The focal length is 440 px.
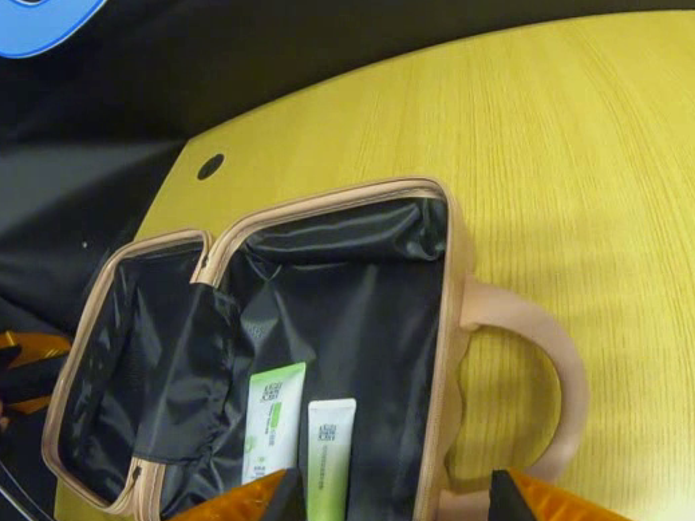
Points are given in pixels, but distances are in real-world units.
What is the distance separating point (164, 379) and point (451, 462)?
0.223 metres

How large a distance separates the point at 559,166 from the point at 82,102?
675mm

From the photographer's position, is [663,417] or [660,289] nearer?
[663,417]

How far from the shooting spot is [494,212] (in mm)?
327

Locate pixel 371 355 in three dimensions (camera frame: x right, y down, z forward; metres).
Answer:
(0.017, 0.077, 0.297)

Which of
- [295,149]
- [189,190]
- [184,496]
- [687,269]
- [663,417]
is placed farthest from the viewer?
[189,190]

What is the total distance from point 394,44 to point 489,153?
27.2cm

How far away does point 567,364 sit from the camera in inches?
7.54

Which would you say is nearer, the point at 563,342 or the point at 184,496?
the point at 563,342

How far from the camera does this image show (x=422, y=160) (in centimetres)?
40.0

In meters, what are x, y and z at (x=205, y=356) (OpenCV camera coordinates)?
(-0.118, 0.088, 0.329)

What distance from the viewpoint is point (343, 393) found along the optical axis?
290 millimetres

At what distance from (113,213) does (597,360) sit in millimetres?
844

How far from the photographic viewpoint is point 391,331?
0.300 metres

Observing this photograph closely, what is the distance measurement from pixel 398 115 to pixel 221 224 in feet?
0.869

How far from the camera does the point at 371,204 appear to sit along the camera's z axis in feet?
1.079

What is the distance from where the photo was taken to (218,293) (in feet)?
1.217

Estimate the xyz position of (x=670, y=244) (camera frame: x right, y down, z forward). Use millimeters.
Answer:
(221, -18, 233)

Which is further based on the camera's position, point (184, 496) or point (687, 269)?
point (184, 496)

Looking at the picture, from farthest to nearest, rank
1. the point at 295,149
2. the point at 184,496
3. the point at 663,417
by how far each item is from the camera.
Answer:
the point at 295,149 → the point at 184,496 → the point at 663,417

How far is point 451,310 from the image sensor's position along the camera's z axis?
21.7 cm

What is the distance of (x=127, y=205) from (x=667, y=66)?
2.942 feet

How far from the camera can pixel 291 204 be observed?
374 millimetres
